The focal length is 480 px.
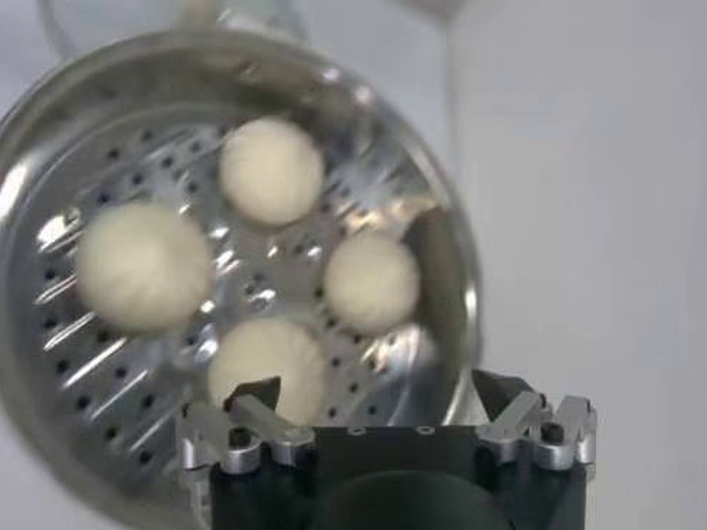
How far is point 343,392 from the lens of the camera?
341 mm

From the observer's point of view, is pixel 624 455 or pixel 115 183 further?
pixel 624 455

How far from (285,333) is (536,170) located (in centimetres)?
41.7

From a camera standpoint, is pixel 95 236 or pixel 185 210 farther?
pixel 185 210

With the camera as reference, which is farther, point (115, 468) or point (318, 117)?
point (318, 117)

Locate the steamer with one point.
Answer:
(25, 187)

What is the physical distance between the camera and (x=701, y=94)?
16.82 inches

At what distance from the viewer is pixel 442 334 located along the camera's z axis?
35.4 centimetres

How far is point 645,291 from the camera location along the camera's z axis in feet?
1.44

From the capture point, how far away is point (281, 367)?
278mm

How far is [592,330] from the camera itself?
0.48 meters

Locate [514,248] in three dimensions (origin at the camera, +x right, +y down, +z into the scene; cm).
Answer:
(19.9, -2.0, 58.4)

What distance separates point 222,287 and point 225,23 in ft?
1.32

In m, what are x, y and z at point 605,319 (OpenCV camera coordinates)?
(0.252, 0.054, 0.468)

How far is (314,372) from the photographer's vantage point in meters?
0.29

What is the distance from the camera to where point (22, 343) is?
0.25 meters

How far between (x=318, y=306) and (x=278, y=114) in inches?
5.88

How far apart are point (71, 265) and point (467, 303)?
0.26 metres
